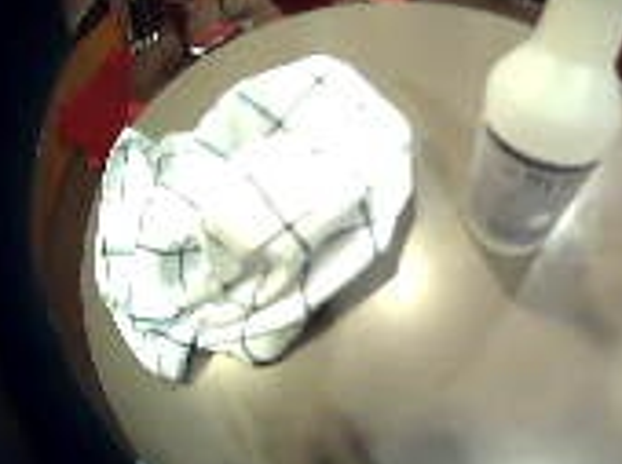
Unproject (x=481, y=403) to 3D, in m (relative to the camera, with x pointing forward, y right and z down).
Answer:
(0.160, 0.092, 0.121)

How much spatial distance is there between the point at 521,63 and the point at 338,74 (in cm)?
18.0

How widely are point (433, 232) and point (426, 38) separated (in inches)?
14.70

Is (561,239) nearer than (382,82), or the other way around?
(561,239)

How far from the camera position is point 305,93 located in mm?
255

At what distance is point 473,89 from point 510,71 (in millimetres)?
252

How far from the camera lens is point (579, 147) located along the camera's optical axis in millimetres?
91

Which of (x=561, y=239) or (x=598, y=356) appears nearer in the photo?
(x=598, y=356)

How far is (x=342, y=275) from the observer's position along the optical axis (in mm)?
199

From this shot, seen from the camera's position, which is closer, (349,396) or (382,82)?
(349,396)

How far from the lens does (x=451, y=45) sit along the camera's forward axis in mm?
380

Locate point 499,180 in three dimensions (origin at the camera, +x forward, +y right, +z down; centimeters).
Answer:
(14.2, 10.4, -2.7)

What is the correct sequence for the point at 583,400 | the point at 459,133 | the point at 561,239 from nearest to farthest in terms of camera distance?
the point at 583,400, the point at 561,239, the point at 459,133

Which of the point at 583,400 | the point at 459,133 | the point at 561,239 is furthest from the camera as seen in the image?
the point at 459,133

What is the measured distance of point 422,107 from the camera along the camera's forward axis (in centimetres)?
31.2

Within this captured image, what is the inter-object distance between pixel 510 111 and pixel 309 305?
16.5 centimetres

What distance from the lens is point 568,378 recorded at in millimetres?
143

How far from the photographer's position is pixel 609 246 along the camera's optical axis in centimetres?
17.0

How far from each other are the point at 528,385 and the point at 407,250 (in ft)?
0.447

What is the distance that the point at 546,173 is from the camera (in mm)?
112

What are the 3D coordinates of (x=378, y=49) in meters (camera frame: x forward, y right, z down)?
(0.403, 0.084, -0.280)

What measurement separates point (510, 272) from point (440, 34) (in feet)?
1.428

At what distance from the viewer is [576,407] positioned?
132mm
